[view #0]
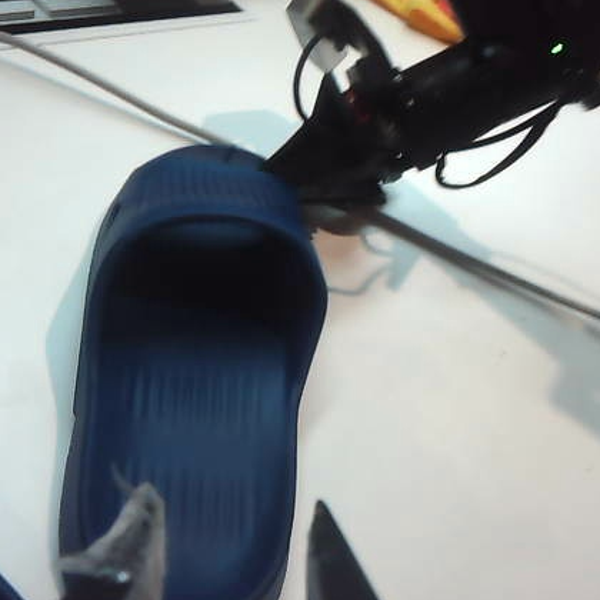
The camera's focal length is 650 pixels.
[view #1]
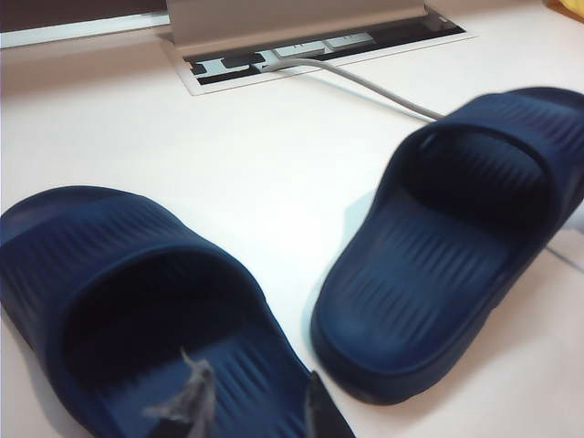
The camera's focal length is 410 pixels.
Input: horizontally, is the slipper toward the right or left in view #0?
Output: Left
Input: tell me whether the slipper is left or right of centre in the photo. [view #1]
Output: Right
